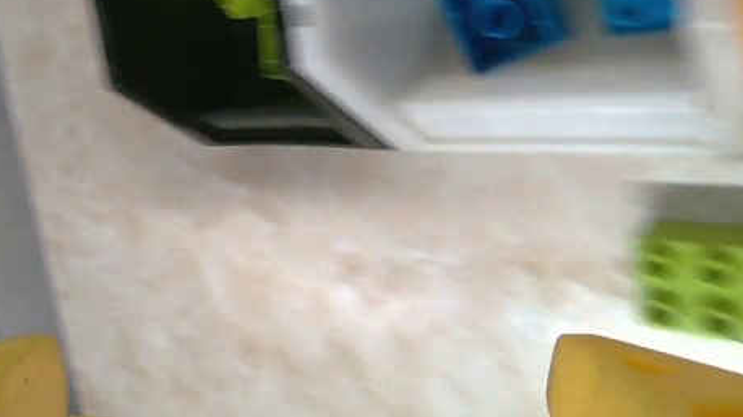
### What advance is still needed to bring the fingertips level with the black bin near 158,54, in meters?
The black bin near 158,54 is 0.213 m ahead.

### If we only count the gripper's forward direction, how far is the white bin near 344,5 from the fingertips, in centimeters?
13.5 cm ahead.

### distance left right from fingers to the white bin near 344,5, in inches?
From here, 0.5 in right.

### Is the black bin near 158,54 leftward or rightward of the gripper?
Left, as far as I can tell.

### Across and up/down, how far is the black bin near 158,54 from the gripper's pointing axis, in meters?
You'd move 0.067 m left and 0.027 m down.

